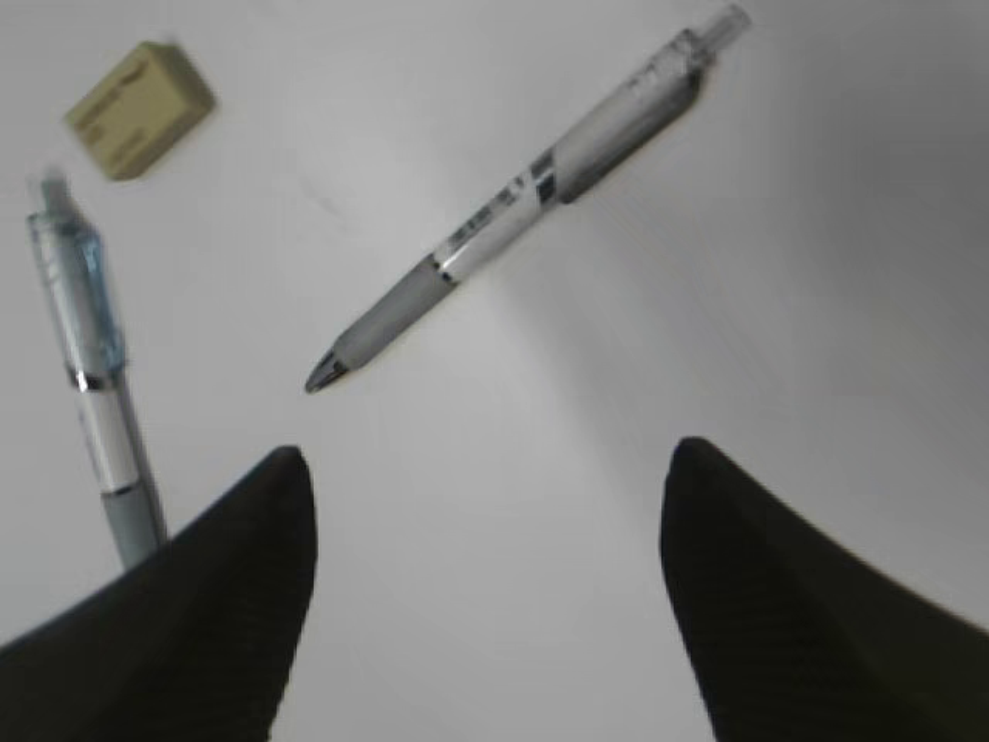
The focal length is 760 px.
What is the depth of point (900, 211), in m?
0.190
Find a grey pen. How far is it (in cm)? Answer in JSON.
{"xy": [660, 91], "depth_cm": 18.4}
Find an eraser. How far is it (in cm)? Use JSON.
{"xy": [152, 99], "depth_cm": 19.9}
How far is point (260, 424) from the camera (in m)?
0.228
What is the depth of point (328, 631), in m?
0.241
